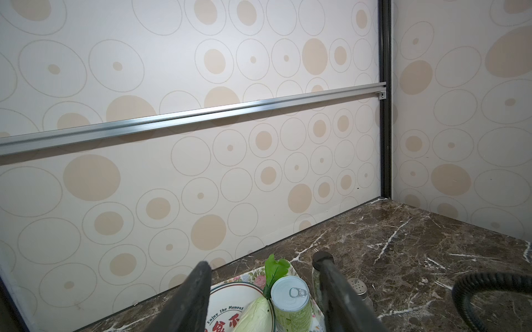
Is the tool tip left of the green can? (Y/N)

Y.

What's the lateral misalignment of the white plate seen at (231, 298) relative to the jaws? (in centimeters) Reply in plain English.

For the white plate: 7.1 cm left.

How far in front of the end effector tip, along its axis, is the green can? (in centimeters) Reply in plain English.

About 15.2 cm along the axis.

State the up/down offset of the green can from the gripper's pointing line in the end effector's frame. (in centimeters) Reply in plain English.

I'd say 27.9 cm down.

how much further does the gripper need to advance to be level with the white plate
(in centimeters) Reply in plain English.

Around 19.5 cm forward.

